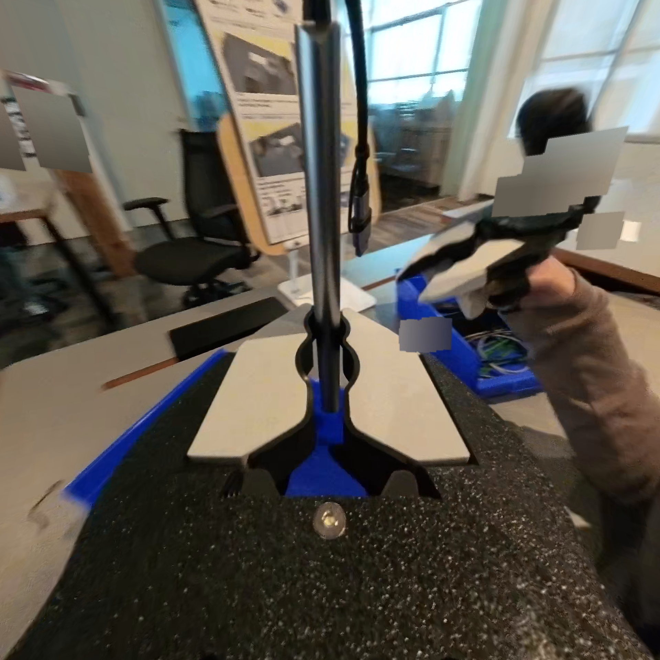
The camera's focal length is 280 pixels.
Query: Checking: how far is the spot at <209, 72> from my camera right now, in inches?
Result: It's about 117.2in away.
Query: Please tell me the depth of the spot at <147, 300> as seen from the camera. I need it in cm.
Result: Estimated at 198.7cm.
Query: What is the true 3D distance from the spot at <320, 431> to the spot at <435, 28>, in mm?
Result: About 5648mm, straight-line.
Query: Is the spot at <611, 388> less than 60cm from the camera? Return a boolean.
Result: true
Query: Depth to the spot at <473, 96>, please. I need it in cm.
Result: 346.8cm from the camera.
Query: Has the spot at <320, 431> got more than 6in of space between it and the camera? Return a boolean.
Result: true
